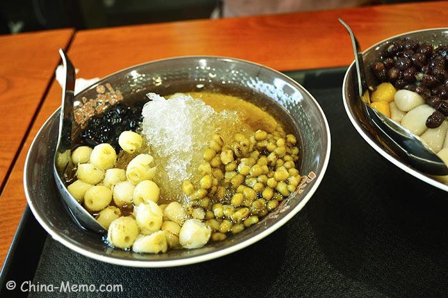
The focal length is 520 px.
the bowl rim located at (192, 257) len: 7 inches
nearer of the spoon located at (67, 147) and the bowl rim located at (192, 257): The bowl rim
the sweet soup located at (182, 170) distance to camera: 14 inches
